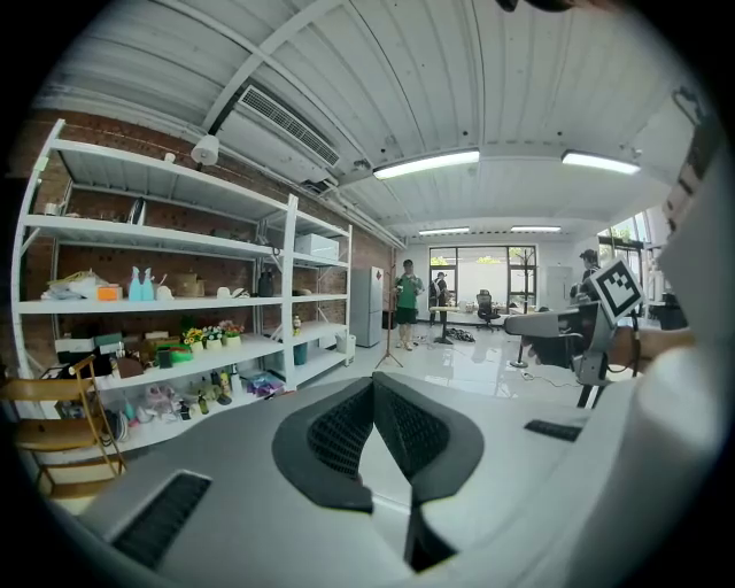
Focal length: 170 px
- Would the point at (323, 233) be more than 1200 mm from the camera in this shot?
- Yes
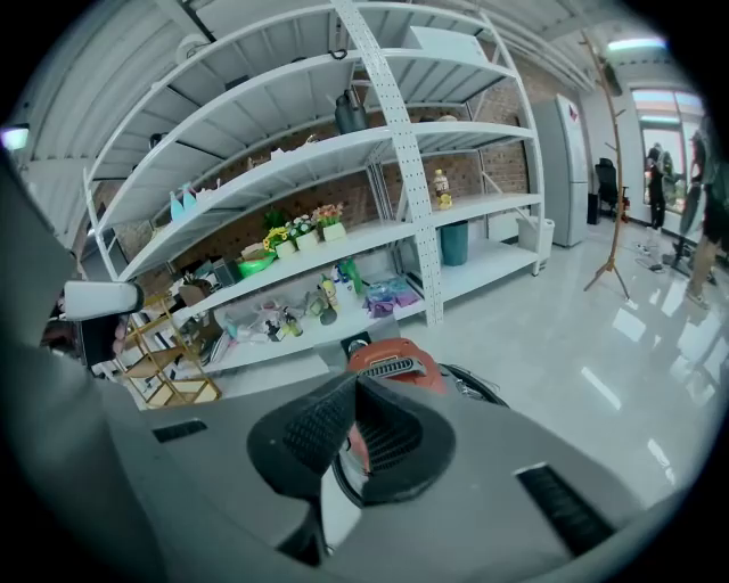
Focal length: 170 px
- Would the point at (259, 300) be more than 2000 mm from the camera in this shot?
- No
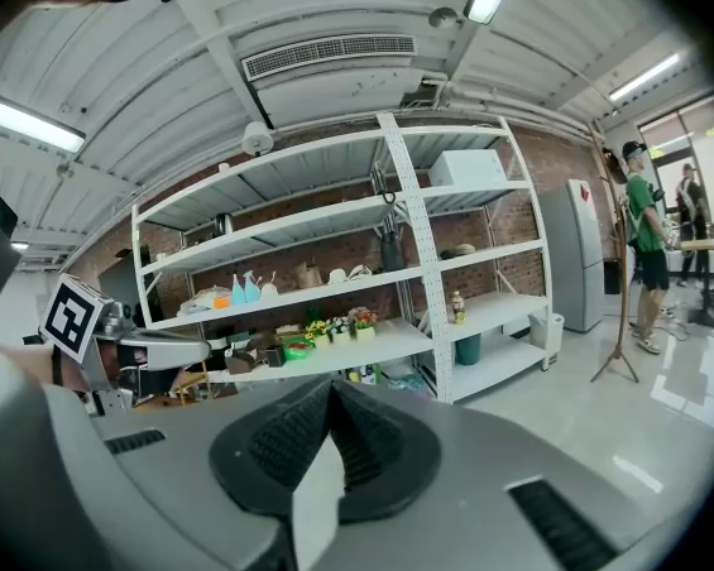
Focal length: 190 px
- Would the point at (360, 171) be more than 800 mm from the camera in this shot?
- Yes
